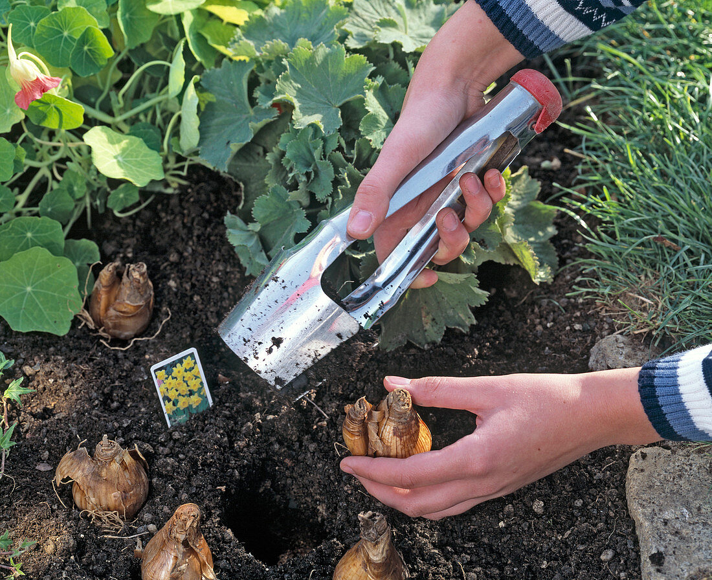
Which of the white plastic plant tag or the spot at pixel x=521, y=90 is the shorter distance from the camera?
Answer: The spot at pixel x=521, y=90.
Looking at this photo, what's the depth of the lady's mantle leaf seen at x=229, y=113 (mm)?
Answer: Around 742 mm.
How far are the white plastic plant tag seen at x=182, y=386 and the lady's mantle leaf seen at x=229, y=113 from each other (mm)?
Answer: Around 227 mm.
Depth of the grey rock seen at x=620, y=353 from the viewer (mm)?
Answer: Around 664 mm.
